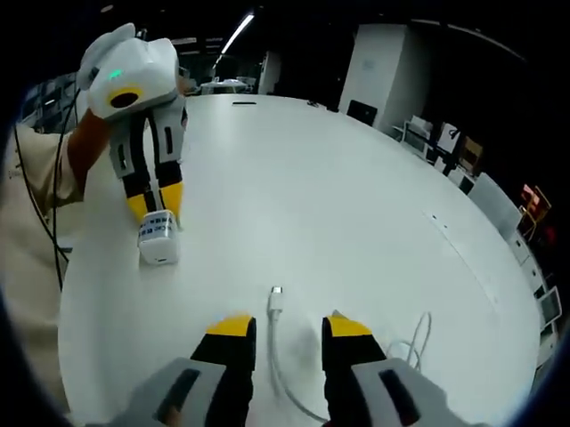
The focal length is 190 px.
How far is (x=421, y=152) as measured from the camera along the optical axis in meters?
1.755

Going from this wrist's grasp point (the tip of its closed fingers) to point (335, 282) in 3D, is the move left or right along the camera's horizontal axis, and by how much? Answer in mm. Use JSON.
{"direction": "right", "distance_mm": 34}

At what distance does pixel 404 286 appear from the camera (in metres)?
0.172

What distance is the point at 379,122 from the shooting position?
213.9 cm

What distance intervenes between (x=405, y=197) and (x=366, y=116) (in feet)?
8.363

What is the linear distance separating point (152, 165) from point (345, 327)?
366 millimetres

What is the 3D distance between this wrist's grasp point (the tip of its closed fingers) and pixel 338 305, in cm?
4.2

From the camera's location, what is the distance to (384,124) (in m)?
2.190

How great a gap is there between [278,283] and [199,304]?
0.069 m

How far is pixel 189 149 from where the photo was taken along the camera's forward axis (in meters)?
0.323

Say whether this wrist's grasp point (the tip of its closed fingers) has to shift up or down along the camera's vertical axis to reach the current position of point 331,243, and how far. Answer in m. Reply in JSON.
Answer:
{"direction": "up", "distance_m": 0.036}

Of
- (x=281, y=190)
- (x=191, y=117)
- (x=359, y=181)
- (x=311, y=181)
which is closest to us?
(x=281, y=190)

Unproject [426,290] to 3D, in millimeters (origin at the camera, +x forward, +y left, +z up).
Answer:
(171, -167, -78)

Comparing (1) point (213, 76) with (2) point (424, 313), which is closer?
(2) point (424, 313)

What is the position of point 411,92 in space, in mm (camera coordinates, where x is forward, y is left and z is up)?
(1831, -1878, 2030)

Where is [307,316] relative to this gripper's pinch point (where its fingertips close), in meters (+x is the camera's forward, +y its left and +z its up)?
(0.010, -0.005, -0.017)

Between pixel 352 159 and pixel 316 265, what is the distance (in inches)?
13.27

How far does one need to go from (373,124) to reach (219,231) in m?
2.845

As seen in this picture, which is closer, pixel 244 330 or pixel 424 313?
pixel 244 330

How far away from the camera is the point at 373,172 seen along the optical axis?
388mm

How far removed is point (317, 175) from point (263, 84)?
5145 mm

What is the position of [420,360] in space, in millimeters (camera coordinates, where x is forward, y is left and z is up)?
(108, -126, -128)

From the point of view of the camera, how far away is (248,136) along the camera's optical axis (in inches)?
16.34

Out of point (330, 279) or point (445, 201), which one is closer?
point (330, 279)

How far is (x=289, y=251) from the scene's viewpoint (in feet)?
0.603

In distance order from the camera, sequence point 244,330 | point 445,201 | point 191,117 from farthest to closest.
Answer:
point 191,117 > point 445,201 > point 244,330

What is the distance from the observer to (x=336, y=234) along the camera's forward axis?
213 millimetres
